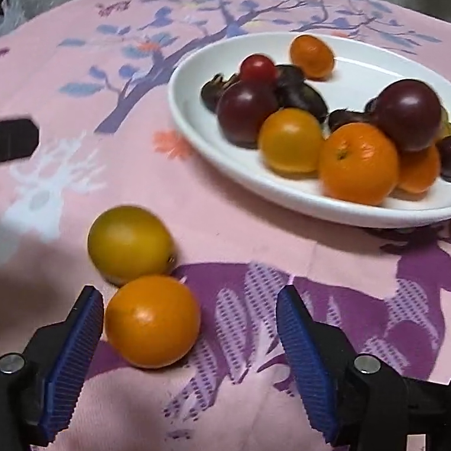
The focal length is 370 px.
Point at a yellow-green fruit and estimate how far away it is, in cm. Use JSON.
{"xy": [131, 245], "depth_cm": 15.8}
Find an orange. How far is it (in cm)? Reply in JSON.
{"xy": [154, 316], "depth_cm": 13.0}
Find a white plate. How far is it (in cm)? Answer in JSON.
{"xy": [364, 68], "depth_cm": 31.2}
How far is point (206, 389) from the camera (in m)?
0.136
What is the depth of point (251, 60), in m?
0.239
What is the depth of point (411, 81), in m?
0.159
